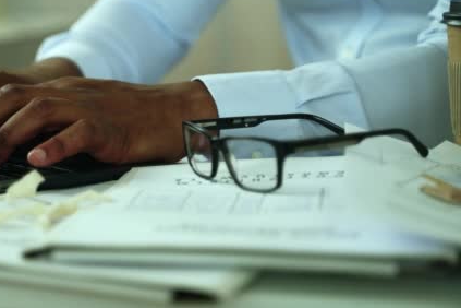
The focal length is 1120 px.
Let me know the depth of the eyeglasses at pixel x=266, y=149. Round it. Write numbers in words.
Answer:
Seventy-one centimetres
